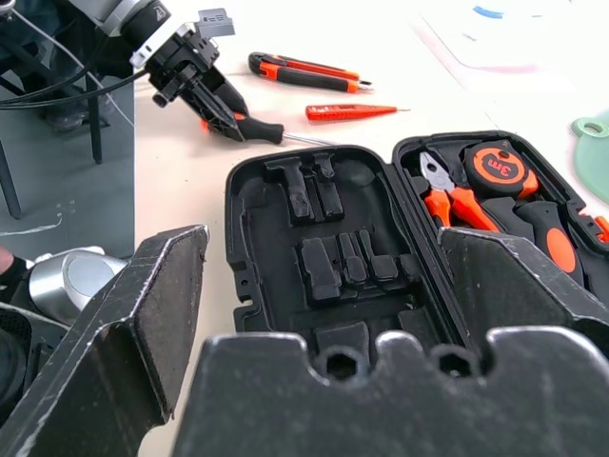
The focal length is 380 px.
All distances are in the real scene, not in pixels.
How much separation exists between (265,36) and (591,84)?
434mm

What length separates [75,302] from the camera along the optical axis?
0.361 meters

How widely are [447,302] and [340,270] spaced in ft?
0.249

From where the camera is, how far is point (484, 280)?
0.264ft

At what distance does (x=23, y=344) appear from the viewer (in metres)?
0.304

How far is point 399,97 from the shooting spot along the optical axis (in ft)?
1.486

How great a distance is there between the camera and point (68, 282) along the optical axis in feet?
1.196

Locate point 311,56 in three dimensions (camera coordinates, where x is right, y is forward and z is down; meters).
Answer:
(0.013, 0.505, -0.226)

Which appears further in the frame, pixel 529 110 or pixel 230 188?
pixel 529 110

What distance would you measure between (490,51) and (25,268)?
619 mm

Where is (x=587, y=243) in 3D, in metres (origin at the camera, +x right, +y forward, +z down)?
(0.221, 0.291, 0.014)

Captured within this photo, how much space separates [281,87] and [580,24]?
479 millimetres

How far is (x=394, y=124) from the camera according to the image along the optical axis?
16.55 inches

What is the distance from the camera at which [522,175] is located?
0.332m

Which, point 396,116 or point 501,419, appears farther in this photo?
point 396,116

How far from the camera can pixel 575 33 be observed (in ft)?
1.823

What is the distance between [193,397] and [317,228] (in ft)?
0.870

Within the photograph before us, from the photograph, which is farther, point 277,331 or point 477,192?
point 477,192

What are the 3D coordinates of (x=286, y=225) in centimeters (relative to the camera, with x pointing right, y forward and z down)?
(-1.2, 31.3, 0.0)

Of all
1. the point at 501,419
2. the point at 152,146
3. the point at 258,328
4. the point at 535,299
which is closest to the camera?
the point at 501,419

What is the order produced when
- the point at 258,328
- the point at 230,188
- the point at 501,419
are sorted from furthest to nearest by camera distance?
the point at 230,188
the point at 258,328
the point at 501,419

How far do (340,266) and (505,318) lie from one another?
209mm

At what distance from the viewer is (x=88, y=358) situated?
0.053 m
